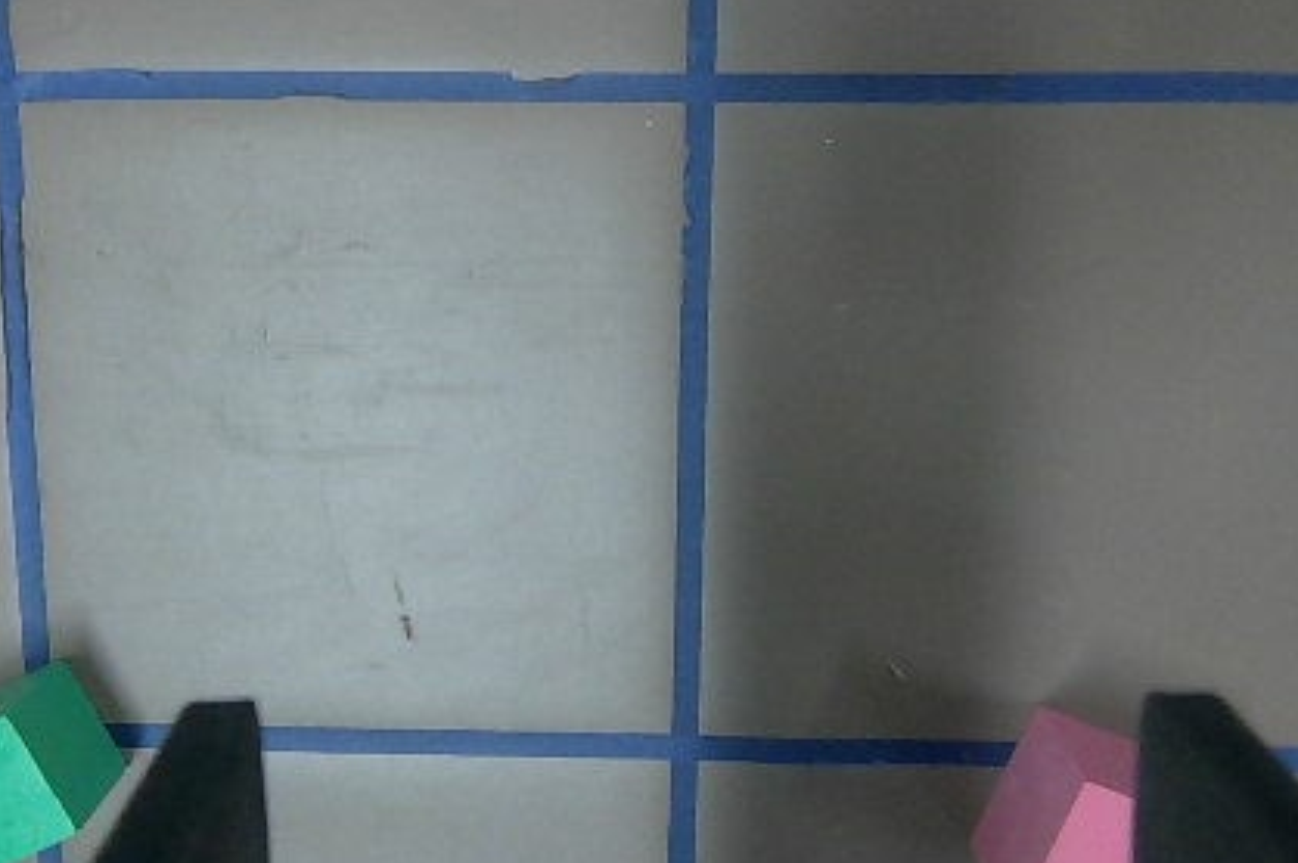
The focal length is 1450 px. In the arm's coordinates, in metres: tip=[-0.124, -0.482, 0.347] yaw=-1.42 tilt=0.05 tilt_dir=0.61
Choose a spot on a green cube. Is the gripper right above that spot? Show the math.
Green cube: at (13, 774)
Spot straight below the gripper: (673, 323)
Gap right in the picture ≈ -0.226 m
Gap up in the picture ≈ -0.147 m
Picture right, in the arm's axes = (cos(yaw), sin(yaw)) = (cos(-1.42), sin(-1.42)) = (0.150, -0.989)
Picture up, in the arm's axes = (-sin(yaw), cos(yaw)) = (0.989, 0.150)
Move = gap right * picture right + gap up * picture up = -0.226 * (0.150, -0.989) + (-0.147) * (0.989, 0.150) = (-0.179, 0.201) m
Goal = tip + move = (-0.124, -0.482) + (-0.179, 0.201) = (-0.303, -0.281) m
Distance to move = sqrt((-0.179)^2 + 0.201^2) = 0.269 m
Lined up (within 0.02 m)? 0.269 >= 0.02, so no
